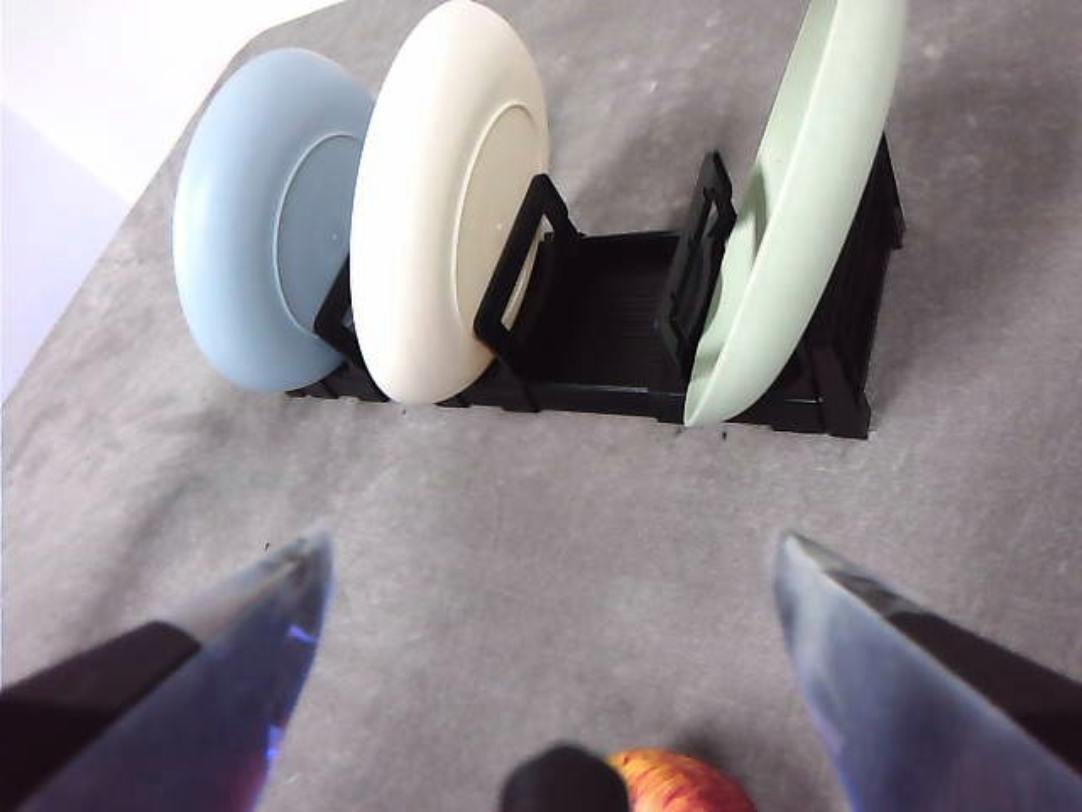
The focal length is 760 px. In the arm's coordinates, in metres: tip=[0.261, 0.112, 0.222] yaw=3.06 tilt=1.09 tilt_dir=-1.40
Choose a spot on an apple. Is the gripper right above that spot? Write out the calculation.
Apple: at (683, 782)
Spot straight below the gripper: (793, 792)
Error right in the image ≈ -0.025 m
Error up in the image ≈ -0.005 m
Image right, in the arm's axes = (cos(yaw), sin(yaw)) = (cos(3.06), sin(3.06)) = (-0.997, 0.082)
Image up, in the arm's axes = (-sin(yaw), cos(yaw)) = (-0.082, -0.997)
Move = error right * image right + error up * image up = -0.025 * (-0.997, 0.082) + (-0.005) * (-0.082, -0.997) = (0.025, 0.003) m
New position = tip + move = (0.261, 0.112) + (0.025, 0.003) = (0.286, 0.115) m
Distance to move = sqrt(0.025^2 + 0.003^2) = 0.025 m
Lined up (within 0.02 m)? 0.025 >= 0.02, so no
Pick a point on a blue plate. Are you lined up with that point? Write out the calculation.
Blue plate: at (254, 220)
Spot straight below the gripper: (793, 792)
Error right in the image ≈ -0.197 m
Error up in the image ≈ 0.253 m
Image right, in the arm's axes = (cos(yaw), sin(yaw)) = (cos(3.06), sin(3.06)) = (-0.997, 0.082)
Image up, in the arm's axes = (-sin(yaw), cos(yaw)) = (-0.082, -0.997)
Move = error right * image right + error up * image up = -0.197 * (-0.997, 0.082) + 0.253 * (-0.082, -0.997) = (0.176, -0.268) m
New position = tip + move = (0.261, 0.112) + (0.176, -0.268) = (0.437, -0.156) m
Distance to move = sqrt(0.176^2 + (-0.268)^2) = 0.321 m
Lined up (within 0.02 m)? 0.321 >= 0.02, so no
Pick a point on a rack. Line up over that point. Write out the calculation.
Rack: at (609, 322)
Spot straight below the gripper: (793, 792)
Error right in the image ≈ -0.055 m
Error up in the image ≈ 0.246 m
Image right, in the arm's axes = (cos(yaw), sin(yaw)) = (cos(3.06), sin(3.06)) = (-0.997, 0.082)
Image up, in the arm's axes = (-sin(yaw), cos(yaw)) = (-0.082, -0.997)
Move = error right * image right + error up * image up = -0.055 * (-0.997, 0.082) + 0.246 * (-0.082, -0.997) = (0.035, -0.250) m
New position = tip + move = (0.261, 0.112) + (0.035, -0.250) = (0.296, -0.138) m
Distance to move = sqrt(0.035^2 + (-0.250)^2) = 0.252 m
Already lined up (within 0.02 m)? 0.252 >= 0.02, so no
